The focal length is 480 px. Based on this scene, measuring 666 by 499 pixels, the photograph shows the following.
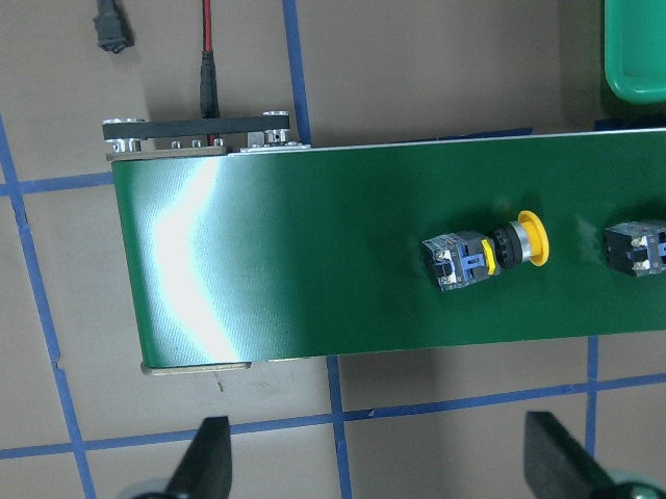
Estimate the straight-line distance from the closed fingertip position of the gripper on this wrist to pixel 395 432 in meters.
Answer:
0.319

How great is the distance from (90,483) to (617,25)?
0.595 meters

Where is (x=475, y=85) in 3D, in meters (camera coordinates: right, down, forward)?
(0.111, -0.133, 0.386)

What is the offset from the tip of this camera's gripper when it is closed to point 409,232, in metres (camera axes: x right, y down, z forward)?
(0.039, -0.071, 0.175)

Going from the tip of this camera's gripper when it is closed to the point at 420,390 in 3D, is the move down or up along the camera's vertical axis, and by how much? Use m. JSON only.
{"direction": "down", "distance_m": 0.071}

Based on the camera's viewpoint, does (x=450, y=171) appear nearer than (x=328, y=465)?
Yes

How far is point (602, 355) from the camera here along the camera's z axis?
1.461ft

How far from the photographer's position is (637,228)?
33.0cm

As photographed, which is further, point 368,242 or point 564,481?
point 368,242

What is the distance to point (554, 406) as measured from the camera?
1.494 feet

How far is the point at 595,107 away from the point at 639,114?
3.9cm

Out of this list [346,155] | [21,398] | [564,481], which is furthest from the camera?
[21,398]

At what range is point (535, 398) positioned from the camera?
45.3 centimetres

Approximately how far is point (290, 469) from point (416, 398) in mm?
138

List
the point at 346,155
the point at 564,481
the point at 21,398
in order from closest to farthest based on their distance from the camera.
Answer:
the point at 564,481 → the point at 346,155 → the point at 21,398

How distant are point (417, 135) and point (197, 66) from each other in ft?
0.596

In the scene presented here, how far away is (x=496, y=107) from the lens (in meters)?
0.391

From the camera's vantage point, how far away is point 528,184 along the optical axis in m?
0.332

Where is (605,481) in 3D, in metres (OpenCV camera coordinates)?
(0.062, 0.053, 0.111)

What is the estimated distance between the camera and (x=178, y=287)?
13.23 inches

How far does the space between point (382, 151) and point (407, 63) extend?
10.3cm

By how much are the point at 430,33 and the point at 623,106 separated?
171 mm

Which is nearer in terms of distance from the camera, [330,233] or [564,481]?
[564,481]

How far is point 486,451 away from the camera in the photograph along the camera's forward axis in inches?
18.25

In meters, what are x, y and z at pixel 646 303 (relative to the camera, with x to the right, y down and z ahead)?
(0.229, 0.038, 0.355)

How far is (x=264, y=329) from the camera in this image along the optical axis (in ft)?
1.131

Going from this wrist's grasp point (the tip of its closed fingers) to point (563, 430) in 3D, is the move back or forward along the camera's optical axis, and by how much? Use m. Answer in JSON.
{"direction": "back", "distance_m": 0.029}
